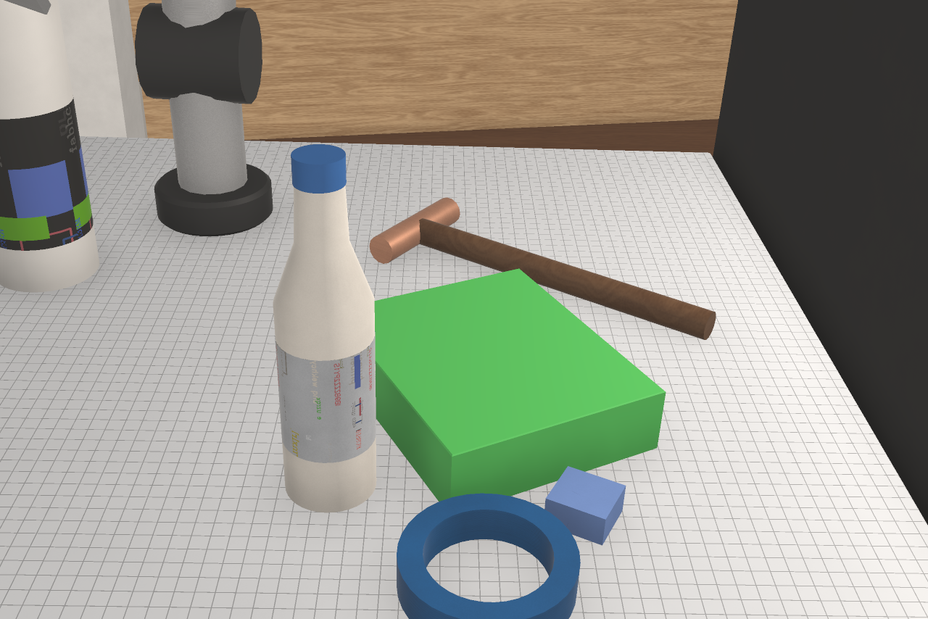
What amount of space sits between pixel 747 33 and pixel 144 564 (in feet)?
2.724

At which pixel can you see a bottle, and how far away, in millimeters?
(325, 345), 603 millimeters

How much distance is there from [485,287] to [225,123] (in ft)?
1.046

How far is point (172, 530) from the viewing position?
647 millimetres

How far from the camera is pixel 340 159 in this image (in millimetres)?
570

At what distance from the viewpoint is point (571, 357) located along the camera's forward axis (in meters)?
0.743

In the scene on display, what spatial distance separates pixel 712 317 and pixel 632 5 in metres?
2.448

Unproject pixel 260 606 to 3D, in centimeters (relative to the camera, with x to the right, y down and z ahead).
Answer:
(-11.6, 16.9, 59.6)

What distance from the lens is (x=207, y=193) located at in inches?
39.29

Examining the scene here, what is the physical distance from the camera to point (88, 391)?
77.2cm

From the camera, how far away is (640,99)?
3269 millimetres

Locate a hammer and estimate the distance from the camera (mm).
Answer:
[538, 268], 921 mm

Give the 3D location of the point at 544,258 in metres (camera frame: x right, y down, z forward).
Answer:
(0.071, -0.045, 0.927)

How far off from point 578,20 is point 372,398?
2.645m

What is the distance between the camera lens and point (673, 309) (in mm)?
862

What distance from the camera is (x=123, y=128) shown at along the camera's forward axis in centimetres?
203.1

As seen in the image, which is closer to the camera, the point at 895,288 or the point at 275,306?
the point at 275,306

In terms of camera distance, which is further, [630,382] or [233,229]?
[233,229]

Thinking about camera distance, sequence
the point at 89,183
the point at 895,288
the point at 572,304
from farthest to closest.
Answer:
the point at 89,183, the point at 572,304, the point at 895,288
